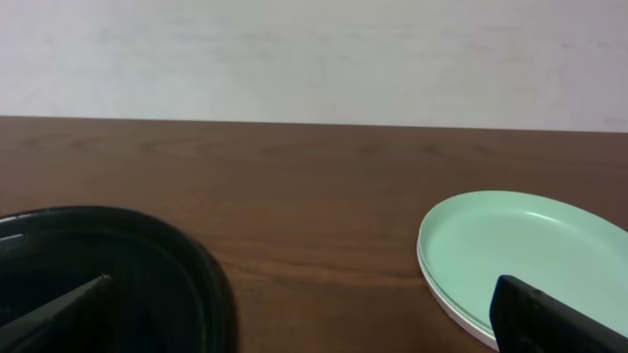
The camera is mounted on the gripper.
Question: distance camera pixel (248,79)
[centimeters]
Answer: approximately 58.4 cm

Question: Does pixel (31,12) fall at a range of less than 90 cm from the camera?
Answer: yes

Question: Quick check: how far is pixel (31,12) from pixel (207,298), in centimeters?
Answer: approximately 57.5 cm

Question: From where the camera stands, is pixel (547,64) or pixel (400,290) closer?
Answer: pixel (400,290)

Question: How far does the camera sit from pixel (308,271), in centimeters?
Answer: approximately 33.4 cm

Question: Looking at this photo, what's the depth of pixel (384,344), in centimeters?
Answer: approximately 27.3 cm

Question: What depth does the camera see pixel (207,298) at, in centimeters?
Answer: approximately 29.2 cm

